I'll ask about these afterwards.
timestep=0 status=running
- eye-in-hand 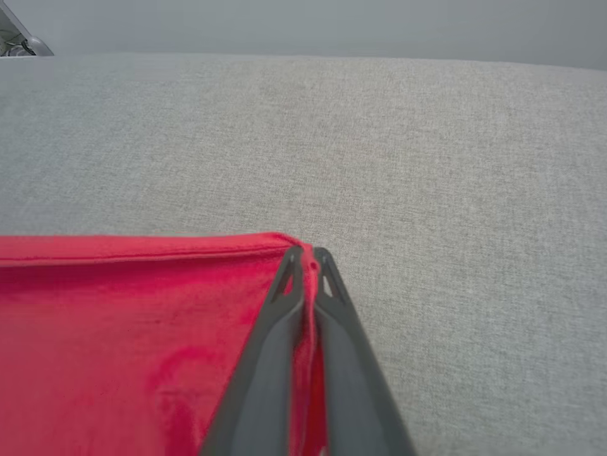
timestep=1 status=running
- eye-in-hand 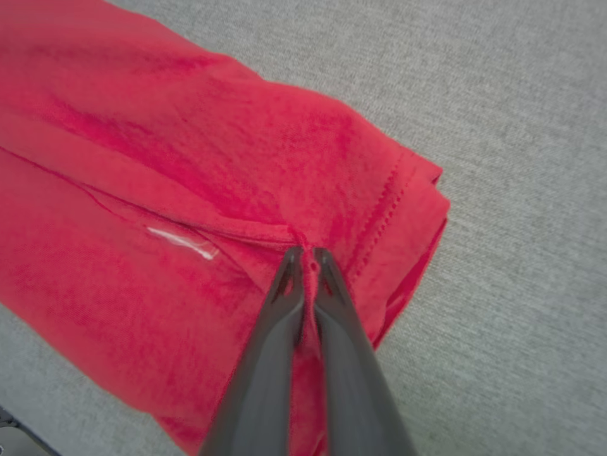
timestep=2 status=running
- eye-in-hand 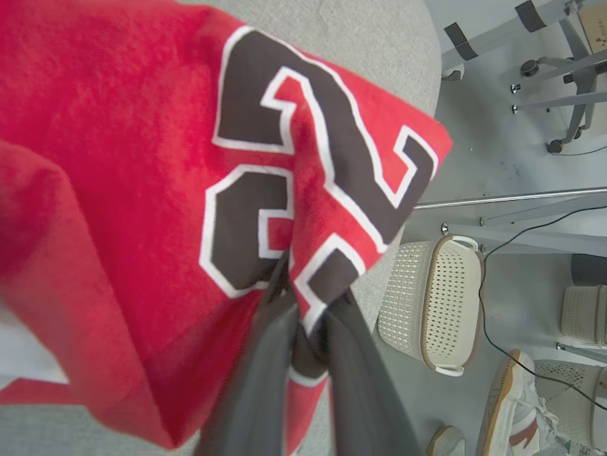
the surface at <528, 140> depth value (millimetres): 1897
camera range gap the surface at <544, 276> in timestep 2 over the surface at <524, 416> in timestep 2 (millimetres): 1079
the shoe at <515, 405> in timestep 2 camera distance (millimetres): 776
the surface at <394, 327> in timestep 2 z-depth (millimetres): 902
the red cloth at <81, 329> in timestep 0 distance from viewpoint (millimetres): 170
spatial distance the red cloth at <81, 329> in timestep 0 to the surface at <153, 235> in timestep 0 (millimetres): 66
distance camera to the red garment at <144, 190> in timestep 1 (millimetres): 121
